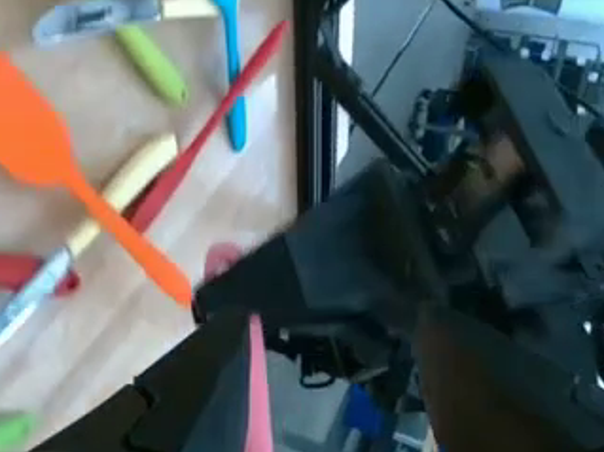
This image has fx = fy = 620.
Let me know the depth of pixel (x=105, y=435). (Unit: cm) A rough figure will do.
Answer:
It's about 6 centimetres away.
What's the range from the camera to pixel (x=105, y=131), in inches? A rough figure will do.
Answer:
The camera is 13 inches from pixel (x=105, y=131).
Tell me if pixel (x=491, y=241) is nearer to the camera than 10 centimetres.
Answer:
No.
